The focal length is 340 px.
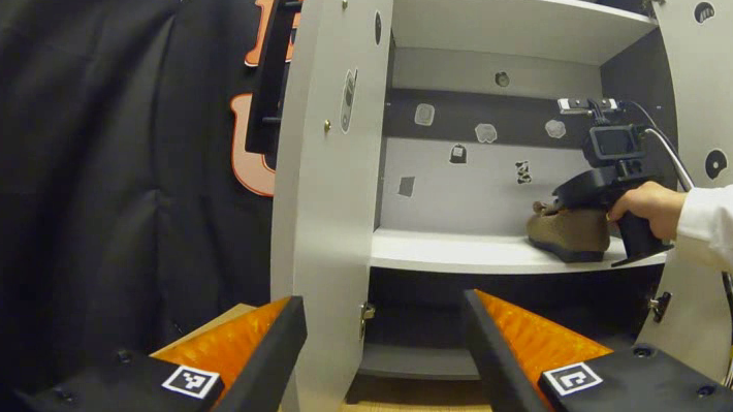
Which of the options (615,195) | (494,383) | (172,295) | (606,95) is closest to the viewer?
(494,383)

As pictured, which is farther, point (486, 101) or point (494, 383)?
point (486, 101)

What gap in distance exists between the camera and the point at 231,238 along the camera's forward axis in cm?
111.0

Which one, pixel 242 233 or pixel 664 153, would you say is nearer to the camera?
pixel 664 153

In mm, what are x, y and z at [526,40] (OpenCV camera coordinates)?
(340, -382, 555)

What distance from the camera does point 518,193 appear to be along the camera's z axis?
26.94 inches

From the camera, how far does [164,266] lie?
3.322 feet

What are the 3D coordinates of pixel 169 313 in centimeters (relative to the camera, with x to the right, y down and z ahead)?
(-72.6, 49.2, 102.8)

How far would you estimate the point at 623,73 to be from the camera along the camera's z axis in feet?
1.64

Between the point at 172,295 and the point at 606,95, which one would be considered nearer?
the point at 606,95

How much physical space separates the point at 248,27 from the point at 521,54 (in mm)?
952

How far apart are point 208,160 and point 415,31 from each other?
33.46 inches

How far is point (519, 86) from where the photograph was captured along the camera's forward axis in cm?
64.0

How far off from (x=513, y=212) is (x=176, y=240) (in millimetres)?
1053

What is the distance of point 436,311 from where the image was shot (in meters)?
0.67

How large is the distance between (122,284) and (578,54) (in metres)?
1.47

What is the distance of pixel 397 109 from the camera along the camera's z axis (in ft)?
2.26

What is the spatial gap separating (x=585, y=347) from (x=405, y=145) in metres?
0.65

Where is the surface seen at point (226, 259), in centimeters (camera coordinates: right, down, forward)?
(-51.0, 24.1, 113.4)

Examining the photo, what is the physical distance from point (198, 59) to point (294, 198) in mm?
1171

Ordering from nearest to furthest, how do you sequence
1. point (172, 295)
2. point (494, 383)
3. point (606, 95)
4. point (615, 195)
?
point (494, 383)
point (615, 195)
point (606, 95)
point (172, 295)

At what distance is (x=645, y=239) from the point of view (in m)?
0.28

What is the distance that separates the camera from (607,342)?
426 millimetres
